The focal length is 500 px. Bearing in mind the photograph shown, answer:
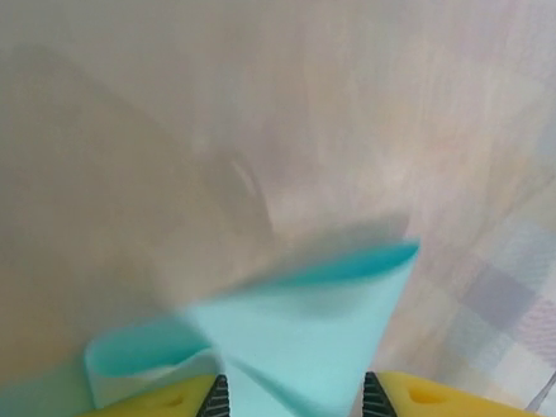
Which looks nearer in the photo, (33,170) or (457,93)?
(33,170)

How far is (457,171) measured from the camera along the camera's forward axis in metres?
0.124

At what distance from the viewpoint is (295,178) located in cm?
8.2

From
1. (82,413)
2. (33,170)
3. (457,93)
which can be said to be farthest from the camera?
(457,93)

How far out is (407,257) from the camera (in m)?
0.126

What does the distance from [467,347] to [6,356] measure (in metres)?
0.208

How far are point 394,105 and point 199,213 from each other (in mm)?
43

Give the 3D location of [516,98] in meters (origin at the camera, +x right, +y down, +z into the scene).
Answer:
(0.061, -0.028, 0.126)

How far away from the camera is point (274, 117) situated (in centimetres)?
7.2

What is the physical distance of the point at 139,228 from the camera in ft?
0.216

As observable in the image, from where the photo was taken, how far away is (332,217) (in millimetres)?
95

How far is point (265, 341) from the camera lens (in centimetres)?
9.7

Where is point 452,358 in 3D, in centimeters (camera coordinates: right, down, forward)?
(7.6, 6.5, 21.4)

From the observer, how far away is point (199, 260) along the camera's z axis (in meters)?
0.076

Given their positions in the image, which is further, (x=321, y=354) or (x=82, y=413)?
(x=321, y=354)

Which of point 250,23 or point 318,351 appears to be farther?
point 318,351

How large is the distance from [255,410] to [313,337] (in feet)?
0.065

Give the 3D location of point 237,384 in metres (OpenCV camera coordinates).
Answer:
(-0.008, 0.035, 0.098)

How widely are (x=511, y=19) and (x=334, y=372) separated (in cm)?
9.0

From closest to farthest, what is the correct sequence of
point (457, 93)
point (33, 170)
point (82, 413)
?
point (33, 170), point (82, 413), point (457, 93)

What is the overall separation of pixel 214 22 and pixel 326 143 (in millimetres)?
31

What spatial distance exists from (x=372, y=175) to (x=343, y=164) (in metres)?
0.011

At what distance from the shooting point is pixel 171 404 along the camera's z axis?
76 millimetres
